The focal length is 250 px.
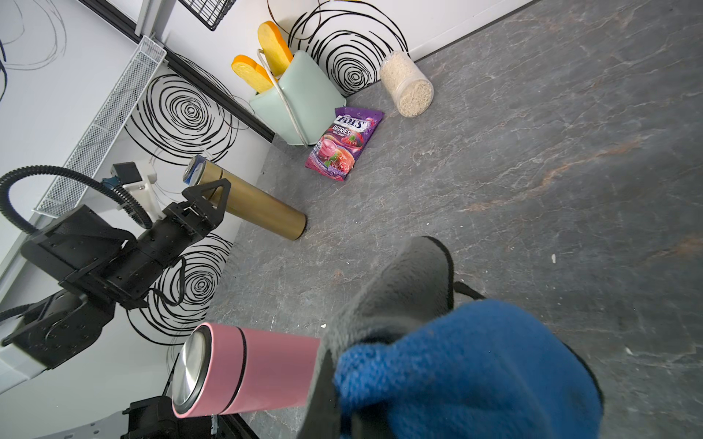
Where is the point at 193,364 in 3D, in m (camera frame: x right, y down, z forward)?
(-0.118, 0.107, 0.192)

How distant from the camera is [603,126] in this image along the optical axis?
0.264 meters

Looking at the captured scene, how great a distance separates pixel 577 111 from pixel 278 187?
0.633 m

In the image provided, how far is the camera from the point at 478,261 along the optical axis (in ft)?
0.968

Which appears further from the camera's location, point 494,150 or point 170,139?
point 170,139

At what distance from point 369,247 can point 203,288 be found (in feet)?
2.044

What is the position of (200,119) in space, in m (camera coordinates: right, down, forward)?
(-0.457, -0.295, 0.782)

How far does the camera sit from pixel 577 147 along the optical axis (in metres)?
0.273

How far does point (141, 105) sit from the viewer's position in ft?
2.227

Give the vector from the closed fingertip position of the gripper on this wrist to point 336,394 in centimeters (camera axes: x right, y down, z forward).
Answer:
(-0.3, -0.4, -2.6)

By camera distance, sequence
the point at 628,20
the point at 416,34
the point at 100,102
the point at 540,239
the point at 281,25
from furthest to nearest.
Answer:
the point at 100,102
the point at 281,25
the point at 416,34
the point at 628,20
the point at 540,239

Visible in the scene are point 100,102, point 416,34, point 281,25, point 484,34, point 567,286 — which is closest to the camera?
point 567,286

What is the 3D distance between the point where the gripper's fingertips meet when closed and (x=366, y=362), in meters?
0.033

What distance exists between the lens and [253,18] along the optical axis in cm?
56.4

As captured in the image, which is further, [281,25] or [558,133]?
[281,25]

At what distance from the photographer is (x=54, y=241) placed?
281 millimetres

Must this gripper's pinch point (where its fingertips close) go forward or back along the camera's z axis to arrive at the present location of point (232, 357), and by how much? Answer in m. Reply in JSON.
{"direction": "forward", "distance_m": 0.102}

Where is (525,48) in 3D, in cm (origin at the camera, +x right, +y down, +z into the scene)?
(26.8, -23.3, 36.1)

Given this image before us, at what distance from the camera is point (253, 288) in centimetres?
59.4

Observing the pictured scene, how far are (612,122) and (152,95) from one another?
3.166 ft

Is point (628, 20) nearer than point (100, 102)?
Yes

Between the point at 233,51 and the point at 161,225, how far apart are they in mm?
522

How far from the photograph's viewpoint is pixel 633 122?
250 mm

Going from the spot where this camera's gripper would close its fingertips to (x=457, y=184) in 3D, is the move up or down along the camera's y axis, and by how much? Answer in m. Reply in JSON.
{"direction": "up", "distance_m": 0.096}

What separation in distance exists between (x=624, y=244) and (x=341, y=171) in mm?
408

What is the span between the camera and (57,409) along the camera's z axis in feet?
1.801

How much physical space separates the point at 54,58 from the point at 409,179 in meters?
0.841
